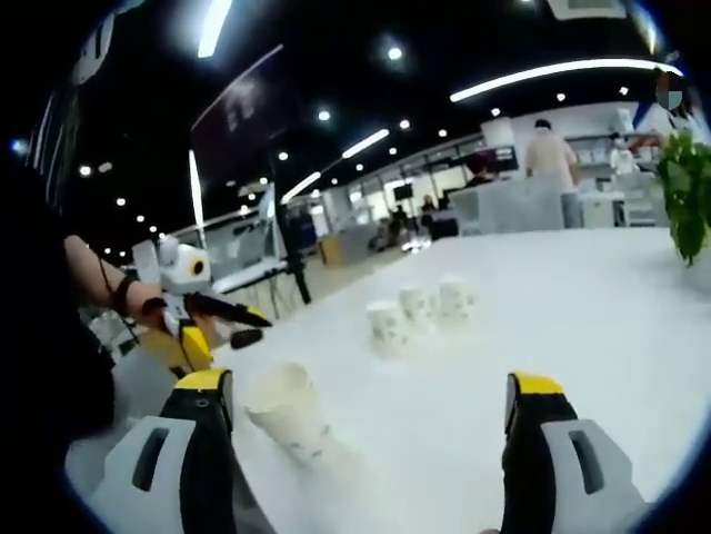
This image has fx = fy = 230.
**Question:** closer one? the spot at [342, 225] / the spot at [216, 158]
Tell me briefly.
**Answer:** The spot at [216, 158] is closer.

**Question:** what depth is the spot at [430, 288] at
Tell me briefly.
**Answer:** 2.0 ft or so.

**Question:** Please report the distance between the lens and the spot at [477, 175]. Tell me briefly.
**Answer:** Close to 7.0 ft.

